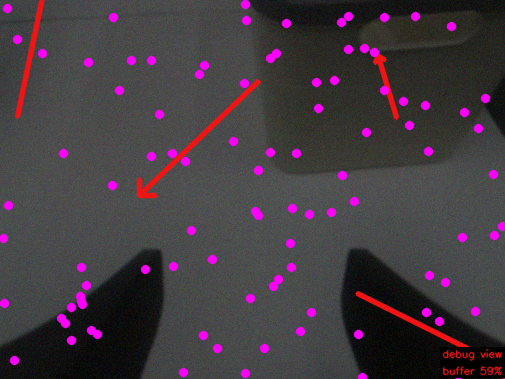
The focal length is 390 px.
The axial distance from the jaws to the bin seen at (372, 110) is 0.254 m.
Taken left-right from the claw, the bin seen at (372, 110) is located 0.114 m to the right.
